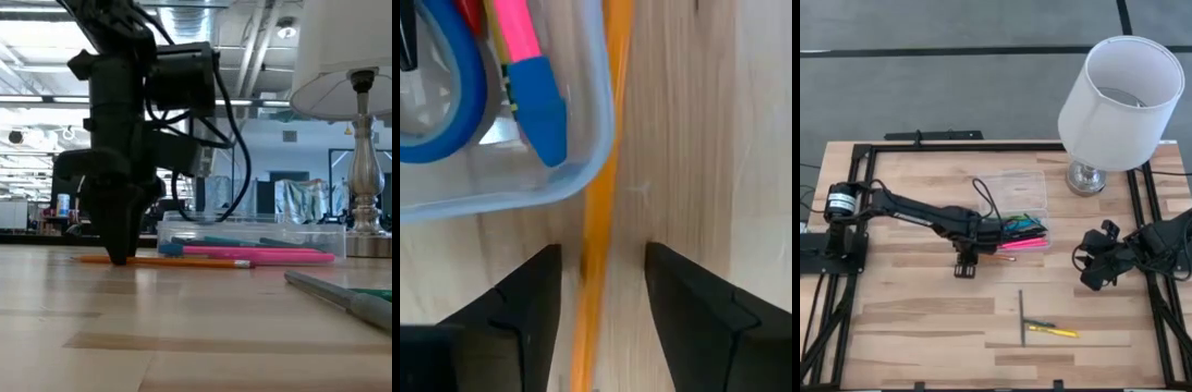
* **fingertip offset to the blue cap at pixel [529, 75]:** 0.021 m left; 0.054 m up; 0.011 m back
* **wrist-cam TCP alignment to the orange pencil at pixel [598, 218]:** 0.003 m left; 0.015 m up
